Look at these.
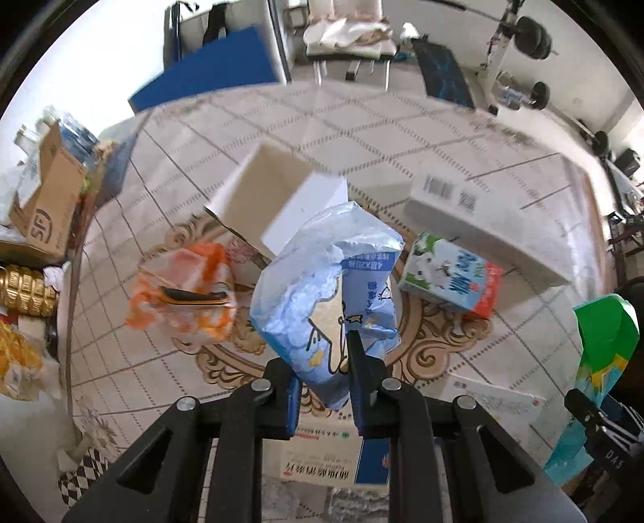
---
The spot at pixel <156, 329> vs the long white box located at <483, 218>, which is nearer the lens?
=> long white box located at <483, 218>
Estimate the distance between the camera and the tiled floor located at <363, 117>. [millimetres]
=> 290
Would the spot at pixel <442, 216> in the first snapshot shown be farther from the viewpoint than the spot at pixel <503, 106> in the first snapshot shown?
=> no
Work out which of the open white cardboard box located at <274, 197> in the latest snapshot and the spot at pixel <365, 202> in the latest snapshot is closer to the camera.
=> open white cardboard box located at <274, 197> in the latest snapshot
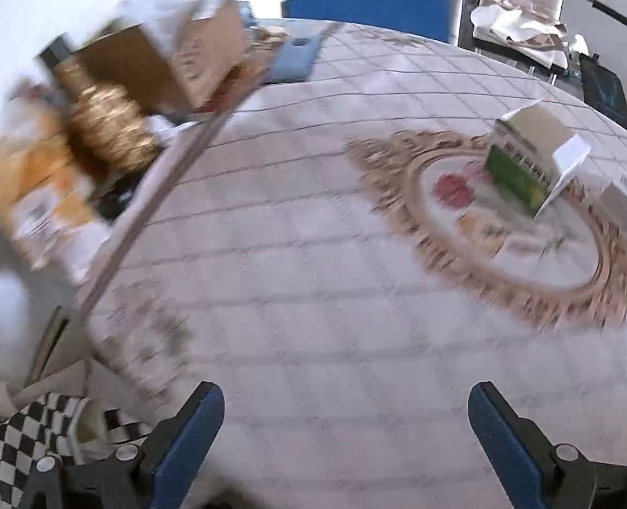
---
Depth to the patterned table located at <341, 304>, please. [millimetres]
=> 272
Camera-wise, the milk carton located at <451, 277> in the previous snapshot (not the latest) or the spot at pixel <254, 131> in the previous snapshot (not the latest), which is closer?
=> milk carton located at <451, 277> in the previous snapshot (not the latest)
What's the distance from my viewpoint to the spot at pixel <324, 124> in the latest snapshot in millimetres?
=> 370
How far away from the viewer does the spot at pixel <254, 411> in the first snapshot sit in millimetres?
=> 66
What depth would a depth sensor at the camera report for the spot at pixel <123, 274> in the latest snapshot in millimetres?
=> 335
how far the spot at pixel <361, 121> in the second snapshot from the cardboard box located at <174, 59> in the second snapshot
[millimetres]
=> 235
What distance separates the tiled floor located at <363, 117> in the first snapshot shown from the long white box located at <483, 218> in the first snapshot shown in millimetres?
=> 208
